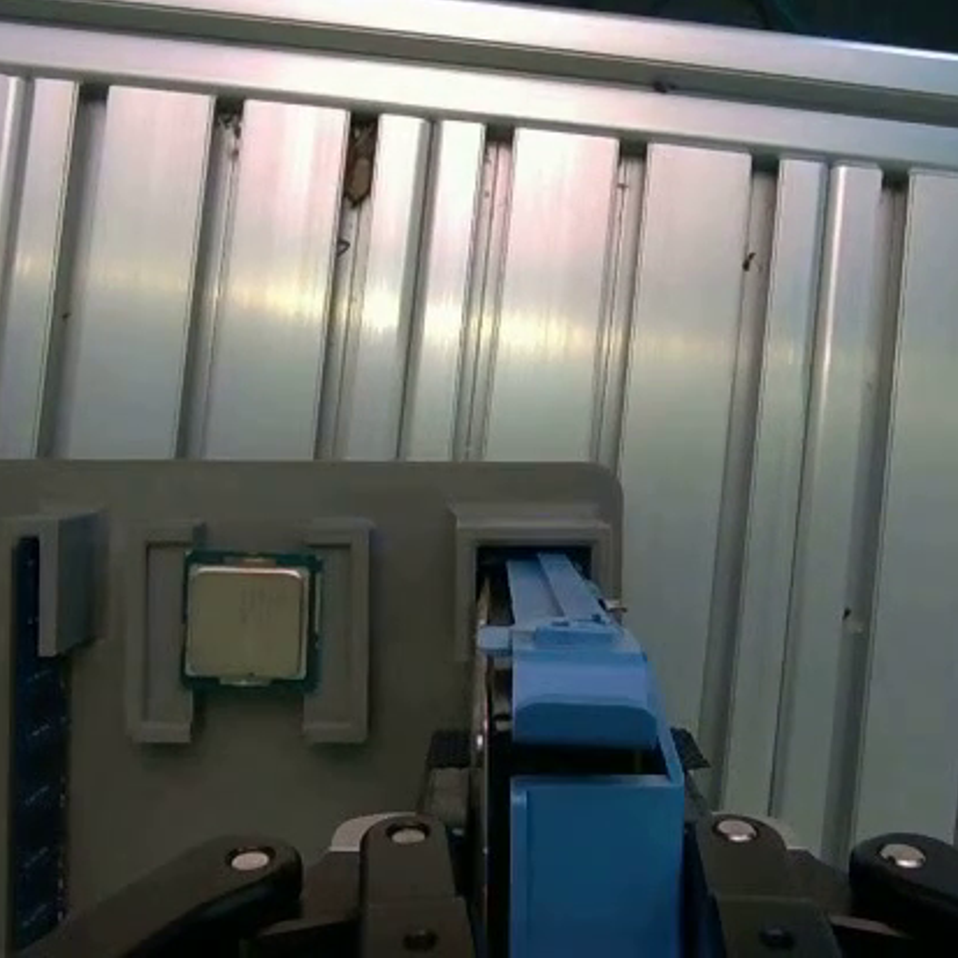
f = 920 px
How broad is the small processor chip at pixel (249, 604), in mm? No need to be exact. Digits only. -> 34
